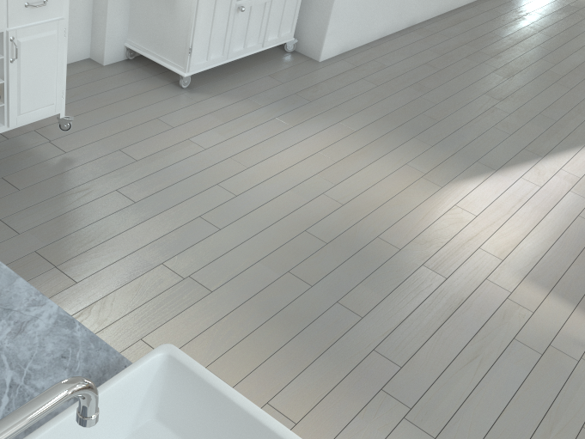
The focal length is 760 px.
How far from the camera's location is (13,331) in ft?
4.72

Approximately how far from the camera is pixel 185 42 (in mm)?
4454

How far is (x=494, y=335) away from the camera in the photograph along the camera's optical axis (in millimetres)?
3293

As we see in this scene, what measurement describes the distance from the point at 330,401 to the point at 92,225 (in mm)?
1327

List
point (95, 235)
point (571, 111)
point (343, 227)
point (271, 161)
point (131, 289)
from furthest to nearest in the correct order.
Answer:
1. point (571, 111)
2. point (271, 161)
3. point (343, 227)
4. point (95, 235)
5. point (131, 289)

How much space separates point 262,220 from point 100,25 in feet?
5.91

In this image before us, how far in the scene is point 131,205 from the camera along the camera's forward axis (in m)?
3.51

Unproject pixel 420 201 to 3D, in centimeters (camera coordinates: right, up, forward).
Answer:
(68, 10, 409)

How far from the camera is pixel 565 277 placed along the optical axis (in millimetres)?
3784

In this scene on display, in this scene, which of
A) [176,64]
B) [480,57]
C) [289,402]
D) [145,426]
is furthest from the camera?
[480,57]

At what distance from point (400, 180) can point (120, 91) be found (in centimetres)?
170

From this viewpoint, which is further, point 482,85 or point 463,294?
point 482,85

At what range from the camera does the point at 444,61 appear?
5.90 metres

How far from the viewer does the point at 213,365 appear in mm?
2798

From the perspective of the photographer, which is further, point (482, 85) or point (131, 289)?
point (482, 85)

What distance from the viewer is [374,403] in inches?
111

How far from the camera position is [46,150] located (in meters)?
3.75

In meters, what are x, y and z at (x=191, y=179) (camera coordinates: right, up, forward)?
(-0.51, 0.20, 3.80)

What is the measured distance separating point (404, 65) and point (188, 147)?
223 centimetres

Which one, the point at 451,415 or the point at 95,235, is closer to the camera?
the point at 451,415

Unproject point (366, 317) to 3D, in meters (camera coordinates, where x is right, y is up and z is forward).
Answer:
(0.31, -0.41, 3.21)

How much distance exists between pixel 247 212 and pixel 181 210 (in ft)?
1.06

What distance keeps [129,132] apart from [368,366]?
190cm
